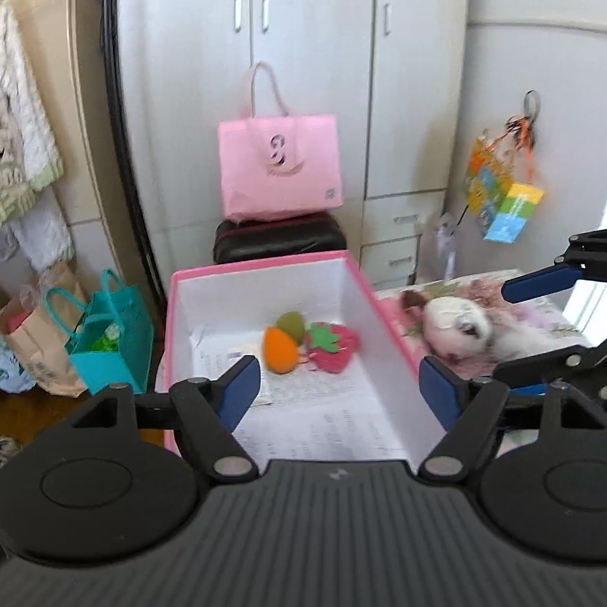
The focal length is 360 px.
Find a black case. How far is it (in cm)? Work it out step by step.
Position in the image: (311, 232)
Endpoints: (214, 243), (340, 228)
Apparent size = √((340 - 214)² + (243 - 228)²) = 127 px
Physical size ≈ 34.5 cm
Depth = focal length · physical size / apparent size = 360 · 34.5 / 127 = 97.8 cm
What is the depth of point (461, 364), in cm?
42.5
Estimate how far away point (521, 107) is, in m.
0.853
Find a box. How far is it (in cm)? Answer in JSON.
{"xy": [368, 412], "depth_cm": 36.5}
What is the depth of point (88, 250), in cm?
101.8
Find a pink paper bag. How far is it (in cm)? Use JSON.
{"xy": [279, 165], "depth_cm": 89.4}
